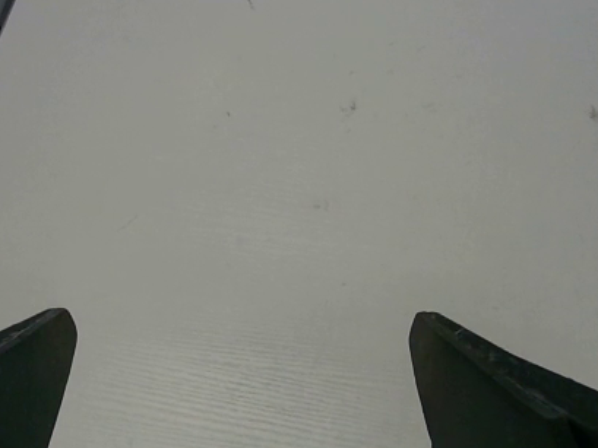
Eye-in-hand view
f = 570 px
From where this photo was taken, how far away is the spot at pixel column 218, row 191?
~40.1 cm

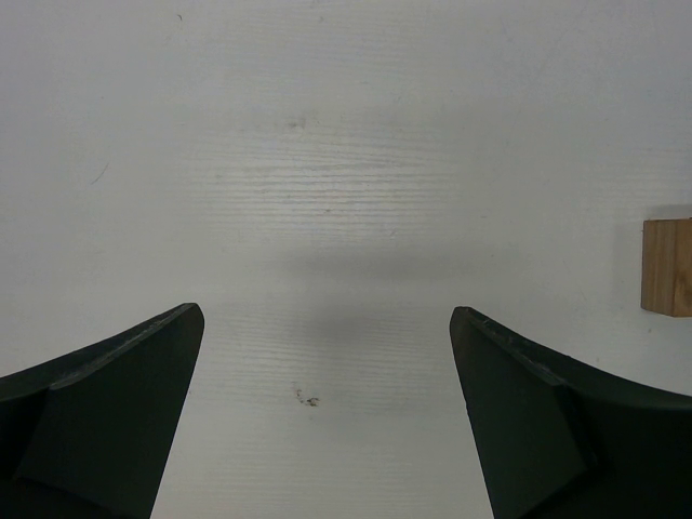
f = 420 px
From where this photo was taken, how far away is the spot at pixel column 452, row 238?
~27.7 cm

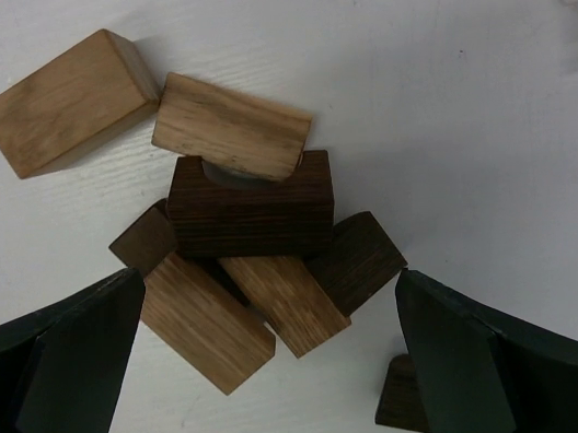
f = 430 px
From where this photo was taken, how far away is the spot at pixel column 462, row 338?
~9.9 cm

